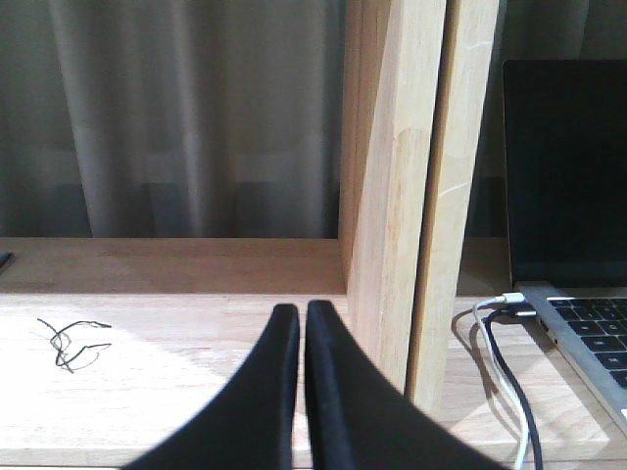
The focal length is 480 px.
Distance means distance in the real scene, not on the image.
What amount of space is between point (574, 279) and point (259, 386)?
46.7 centimetres

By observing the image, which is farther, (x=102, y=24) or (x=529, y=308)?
(x=102, y=24)

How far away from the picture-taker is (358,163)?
37.8cm

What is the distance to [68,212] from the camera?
2.125 feet

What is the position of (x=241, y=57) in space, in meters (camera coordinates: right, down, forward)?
(-0.071, -0.185, 0.570)

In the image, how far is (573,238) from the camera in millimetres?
464

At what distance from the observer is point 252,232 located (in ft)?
2.122

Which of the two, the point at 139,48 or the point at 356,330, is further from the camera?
the point at 139,48

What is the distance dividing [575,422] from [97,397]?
32.1 centimetres

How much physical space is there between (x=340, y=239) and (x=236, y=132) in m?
0.192

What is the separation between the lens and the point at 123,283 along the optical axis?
484 mm

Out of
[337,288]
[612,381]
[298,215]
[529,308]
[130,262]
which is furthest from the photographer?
[298,215]

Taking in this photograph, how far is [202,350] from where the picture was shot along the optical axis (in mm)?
385

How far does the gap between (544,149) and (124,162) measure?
1.564 ft

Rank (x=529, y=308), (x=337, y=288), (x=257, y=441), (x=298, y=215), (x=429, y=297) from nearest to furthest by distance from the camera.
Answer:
(x=257, y=441)
(x=429, y=297)
(x=529, y=308)
(x=337, y=288)
(x=298, y=215)

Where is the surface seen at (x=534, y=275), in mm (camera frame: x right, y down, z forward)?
(219, 57, 462)

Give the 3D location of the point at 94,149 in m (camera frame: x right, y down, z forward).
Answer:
(-0.256, -0.081, 0.603)

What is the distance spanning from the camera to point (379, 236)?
26.4 centimetres

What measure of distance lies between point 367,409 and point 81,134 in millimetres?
606

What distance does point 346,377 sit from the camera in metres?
0.080

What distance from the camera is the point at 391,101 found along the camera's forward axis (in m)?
0.230

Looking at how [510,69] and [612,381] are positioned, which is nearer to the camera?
[612,381]

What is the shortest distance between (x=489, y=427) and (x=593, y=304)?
181 mm
